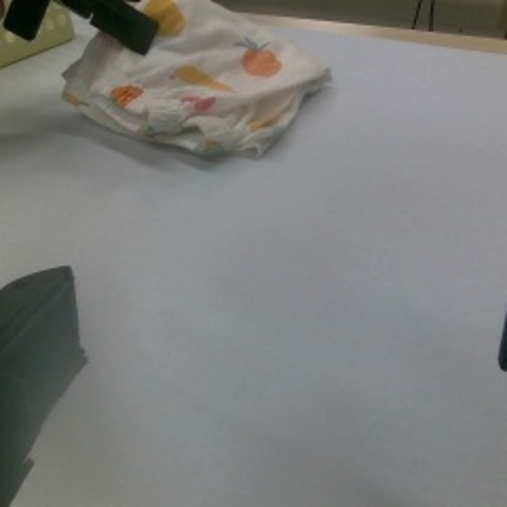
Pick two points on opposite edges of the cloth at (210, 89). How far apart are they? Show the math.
Physical span ≈ 14.1 cm
Opposite edges: (97, 33), (288, 128)
Apparent span = √((288 - 97)² + (128 - 33)²) = 213 px
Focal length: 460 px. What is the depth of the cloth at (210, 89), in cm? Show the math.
Distance = focal length × physical span / apparent span = 460 × 14.1 / 213 = 30.5 cm
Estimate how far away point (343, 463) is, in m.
0.14
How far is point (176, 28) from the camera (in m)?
0.32
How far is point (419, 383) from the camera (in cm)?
15.5
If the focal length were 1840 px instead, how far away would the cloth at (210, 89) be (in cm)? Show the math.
Distance = focal length × physical span / apparent span = 1840 × 14.1 / 213 = 121.8 cm
